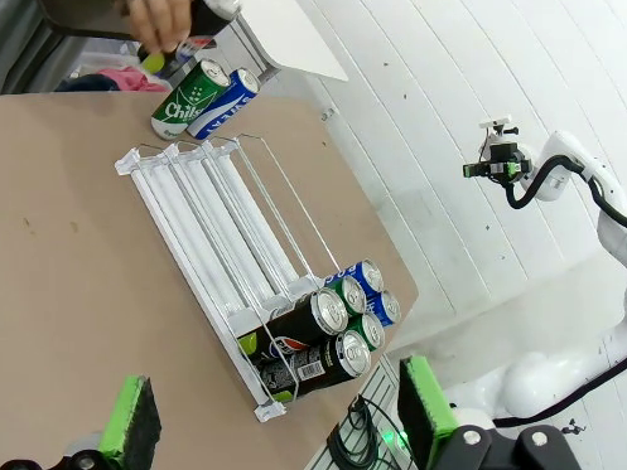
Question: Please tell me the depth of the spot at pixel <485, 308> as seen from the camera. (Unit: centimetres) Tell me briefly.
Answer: Roughly 203.1cm.

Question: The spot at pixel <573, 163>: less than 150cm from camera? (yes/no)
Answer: yes

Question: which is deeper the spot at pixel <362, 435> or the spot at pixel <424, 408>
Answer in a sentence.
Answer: I'd go with the spot at pixel <362, 435>.

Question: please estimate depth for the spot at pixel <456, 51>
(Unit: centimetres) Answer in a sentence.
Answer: The depth is 187.1cm.

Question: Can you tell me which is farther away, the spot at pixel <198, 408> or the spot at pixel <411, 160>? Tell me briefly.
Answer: Probably the spot at pixel <411, 160>.

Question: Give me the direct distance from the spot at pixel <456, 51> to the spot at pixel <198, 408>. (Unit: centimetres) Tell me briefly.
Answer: Around 188.8cm.

